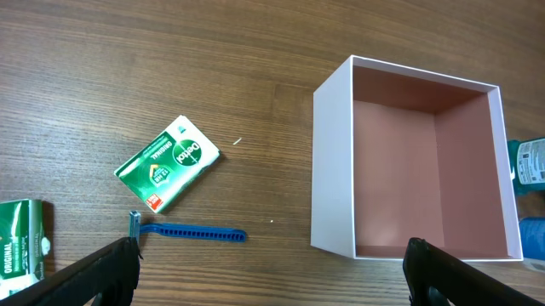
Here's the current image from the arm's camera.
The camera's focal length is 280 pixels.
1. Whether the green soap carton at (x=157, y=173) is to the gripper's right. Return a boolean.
False
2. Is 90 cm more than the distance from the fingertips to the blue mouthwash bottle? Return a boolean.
True
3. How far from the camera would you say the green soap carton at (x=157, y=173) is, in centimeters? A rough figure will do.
26
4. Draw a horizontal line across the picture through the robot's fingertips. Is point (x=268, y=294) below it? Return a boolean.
True
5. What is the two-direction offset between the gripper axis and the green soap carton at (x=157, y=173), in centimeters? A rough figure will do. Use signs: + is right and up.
(-11, -6)
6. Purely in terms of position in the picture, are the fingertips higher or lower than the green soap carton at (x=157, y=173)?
Lower
